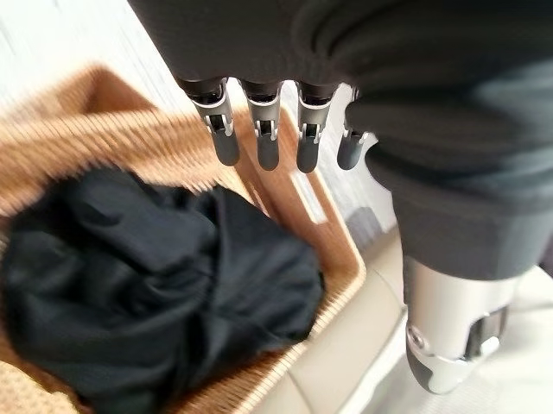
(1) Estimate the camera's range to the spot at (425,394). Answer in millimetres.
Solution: 292 mm
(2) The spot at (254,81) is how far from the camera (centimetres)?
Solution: 8.6 cm
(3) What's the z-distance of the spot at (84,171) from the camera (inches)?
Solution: 9.6 in
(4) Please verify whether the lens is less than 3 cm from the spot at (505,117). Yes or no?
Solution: No
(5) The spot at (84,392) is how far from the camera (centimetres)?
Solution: 21.2 cm
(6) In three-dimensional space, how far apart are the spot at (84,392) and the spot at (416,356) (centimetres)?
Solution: 25.6 cm
